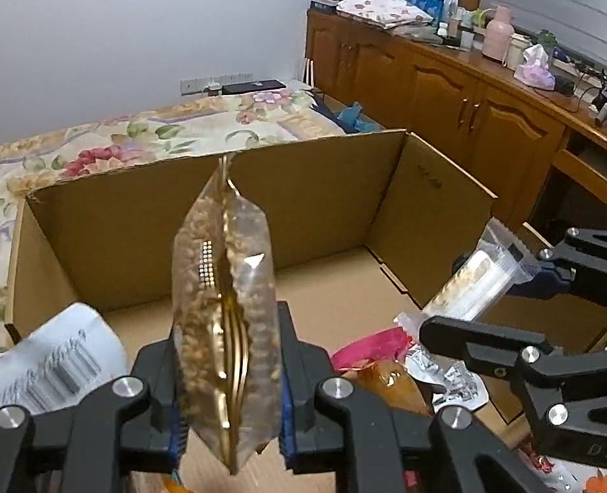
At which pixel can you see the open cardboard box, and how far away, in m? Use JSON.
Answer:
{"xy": [125, 233], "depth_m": 0.254}

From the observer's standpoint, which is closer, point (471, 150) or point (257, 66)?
point (471, 150)

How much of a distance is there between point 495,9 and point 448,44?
291 mm

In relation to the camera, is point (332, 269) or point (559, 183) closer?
point (332, 269)

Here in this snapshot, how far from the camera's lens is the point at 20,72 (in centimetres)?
133.8

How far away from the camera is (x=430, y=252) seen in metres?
0.323

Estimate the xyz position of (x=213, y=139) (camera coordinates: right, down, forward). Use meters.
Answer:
(-0.264, -0.317, 1.110)

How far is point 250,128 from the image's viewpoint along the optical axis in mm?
1174

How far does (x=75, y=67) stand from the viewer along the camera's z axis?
1491mm

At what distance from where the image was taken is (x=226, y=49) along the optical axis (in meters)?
1.879

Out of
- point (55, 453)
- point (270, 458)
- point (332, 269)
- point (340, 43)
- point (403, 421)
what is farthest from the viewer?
point (340, 43)

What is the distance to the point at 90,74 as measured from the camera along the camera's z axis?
1561 millimetres

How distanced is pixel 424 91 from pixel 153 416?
66.50 inches

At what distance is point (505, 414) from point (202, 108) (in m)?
1.242

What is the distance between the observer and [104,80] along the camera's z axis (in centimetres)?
162.1

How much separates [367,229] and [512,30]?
4.937ft

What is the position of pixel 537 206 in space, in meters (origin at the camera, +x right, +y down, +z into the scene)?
(0.861, -0.120, 1.244)

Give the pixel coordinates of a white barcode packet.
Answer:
(42,368)

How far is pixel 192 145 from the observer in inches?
42.23
